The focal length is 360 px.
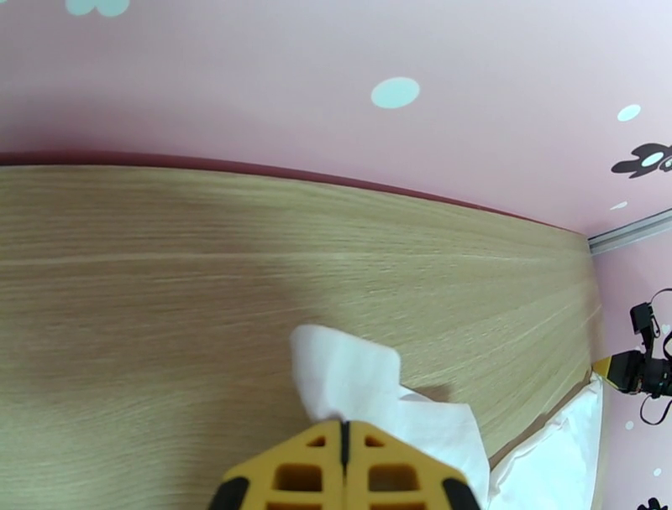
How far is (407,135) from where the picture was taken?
0.18 meters

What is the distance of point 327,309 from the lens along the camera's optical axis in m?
0.17

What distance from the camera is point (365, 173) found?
21.0cm

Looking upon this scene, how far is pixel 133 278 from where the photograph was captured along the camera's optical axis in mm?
124

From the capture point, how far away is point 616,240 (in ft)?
1.81

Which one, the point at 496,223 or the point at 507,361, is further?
the point at 496,223

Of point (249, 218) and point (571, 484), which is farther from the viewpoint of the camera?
point (571, 484)

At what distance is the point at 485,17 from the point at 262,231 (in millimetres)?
137

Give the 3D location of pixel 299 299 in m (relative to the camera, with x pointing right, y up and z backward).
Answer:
(-0.020, -0.018, -0.167)

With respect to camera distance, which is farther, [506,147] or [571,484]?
[571,484]

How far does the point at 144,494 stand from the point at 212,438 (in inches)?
1.65

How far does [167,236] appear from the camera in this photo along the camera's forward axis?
0.14 meters

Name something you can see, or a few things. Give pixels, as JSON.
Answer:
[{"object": "T-shirt", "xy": [349, 377]}]

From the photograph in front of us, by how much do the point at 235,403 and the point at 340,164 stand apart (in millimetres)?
137

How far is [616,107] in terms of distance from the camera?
6.01 inches

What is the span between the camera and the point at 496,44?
4.44 inches

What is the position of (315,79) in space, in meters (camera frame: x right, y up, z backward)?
(-0.010, 0.072, -0.126)

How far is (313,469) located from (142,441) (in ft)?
0.28
